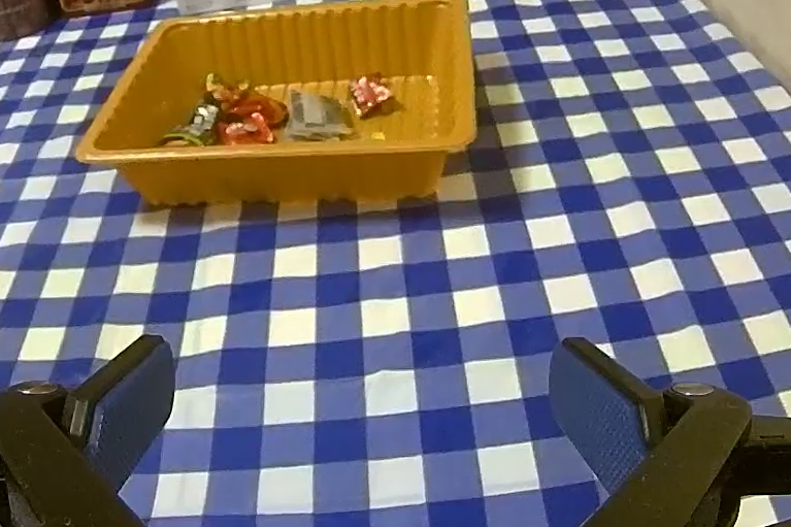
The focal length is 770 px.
Does the orange tray at x=413, y=40 have a width smaller than 510 millimeters? Answer yes or no. -> Yes
what's the camera-frame offset from the orange tray at x=413, y=40 to the red snack packet at x=366, y=91 (left/right, up/down, forward/back)? -> Left: 39 millimeters, then down: 44 millimeters, then back: 14 millimeters
